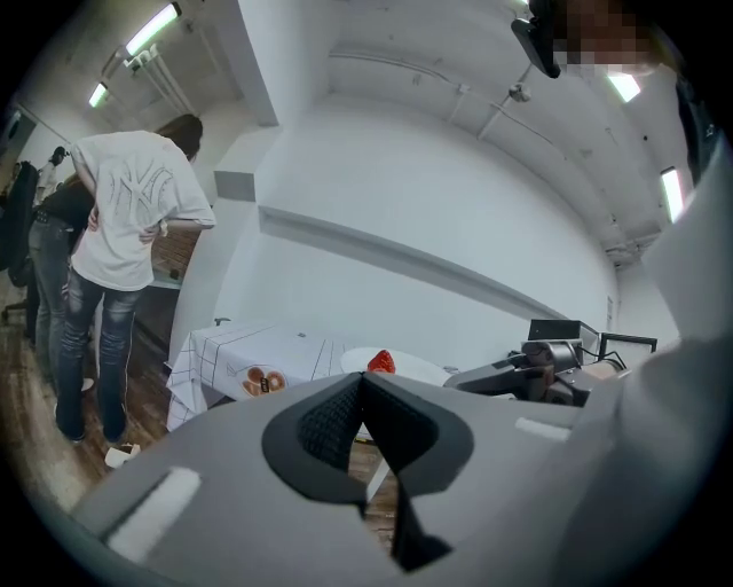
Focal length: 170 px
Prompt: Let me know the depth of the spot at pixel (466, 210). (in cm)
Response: 111.5 centimeters.

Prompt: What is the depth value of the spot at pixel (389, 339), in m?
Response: 1.137 meters.

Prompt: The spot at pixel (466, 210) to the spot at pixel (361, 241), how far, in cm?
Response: 82.7 centimeters.

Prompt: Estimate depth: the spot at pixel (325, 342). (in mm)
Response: 948 millimeters.

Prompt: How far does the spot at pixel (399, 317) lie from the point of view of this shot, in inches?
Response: 45.5 inches.

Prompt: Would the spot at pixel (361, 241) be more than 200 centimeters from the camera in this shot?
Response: No.

